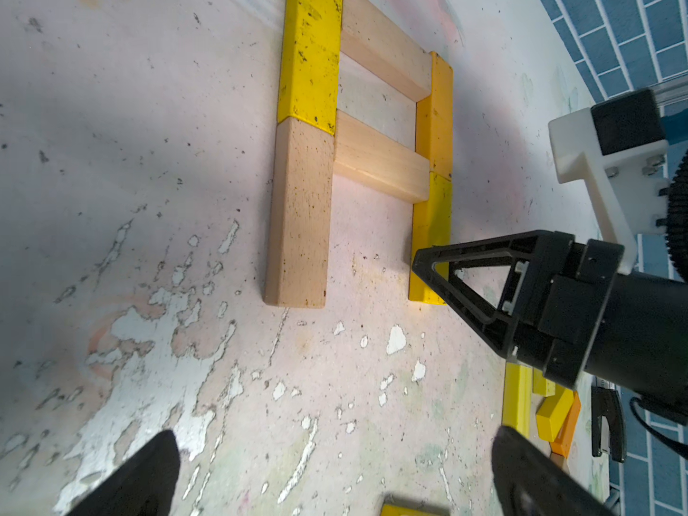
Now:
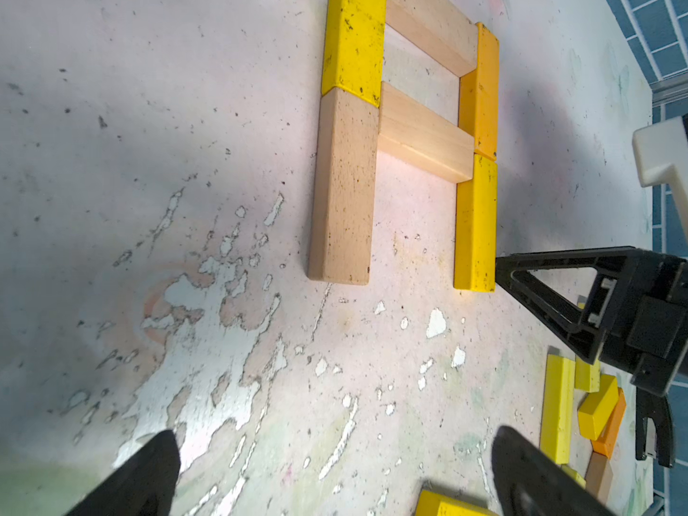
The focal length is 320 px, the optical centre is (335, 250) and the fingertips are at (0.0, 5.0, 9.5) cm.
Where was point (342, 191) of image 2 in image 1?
[297, 218]
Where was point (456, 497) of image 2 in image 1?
[419, 508]
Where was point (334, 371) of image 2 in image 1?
[293, 393]
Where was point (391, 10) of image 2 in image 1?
[346, 41]
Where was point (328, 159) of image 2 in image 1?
[282, 187]
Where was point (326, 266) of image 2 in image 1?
[281, 292]
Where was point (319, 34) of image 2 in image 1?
[274, 64]
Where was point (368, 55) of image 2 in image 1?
[323, 85]
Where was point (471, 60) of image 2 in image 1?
[425, 87]
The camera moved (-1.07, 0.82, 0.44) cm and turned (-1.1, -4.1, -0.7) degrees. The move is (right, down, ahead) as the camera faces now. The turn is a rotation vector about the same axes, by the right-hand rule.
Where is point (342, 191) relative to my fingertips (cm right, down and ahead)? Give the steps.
Match in image 1: (297, 218)
Lens distortion: small
With the camera's turn undone = (297, 218) rotated by (1.1, 4.1, 0.7) degrees = (320, 212)
Shift in x = 320 - 342 = -22 px
Pixels from centre = 320 - 335 = -15 px
Depth = (focal length · move right - pixels from centre · move ahead) / shift = (320 · (-1.07) - (-15) · 0.44) / (-22) = (-342.4 - (-6.6)) / (-22) = -335.8 / (-22) = 15.3 cm
Right of the camera ≈ 0.4 cm
Down from the camera ≈ -2.6 cm
Offset = (right, down, depth) - fingertips = (0.4, -2.6, 15.3) - (0.0, 5.0, 9.5) = (0.4, -7.6, 5.8) cm
Between the fingers? no
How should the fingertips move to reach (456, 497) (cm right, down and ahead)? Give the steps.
Match in image 1: (419, 508)
Lens distortion: small
With the camera's turn undone = (419, 508) rotated by (1.1, 4.1, 0.7) degrees = (439, 504)
Shift in x = 439 - 456 = -17 px
Pixels from centre = 439 - 335 = 104 px
Depth = (focal length · move right - pixels from centre · move ahead) / shift = (320 · (-1.07) - 104 · 0.44) / (-17) = (-342.4 - 45.76) / (-17) = -388.16 / (-17) = 22.8 cm
Right of the camera ≈ 8.7 cm
Down from the camera ≈ 16.4 cm
Offset = (right, down, depth) - fingertips = (8.7, 16.4, 22.8) - (0.0, 5.0, 9.5) = (8.7, 11.4, 13.3) cm
Between the fingers? no
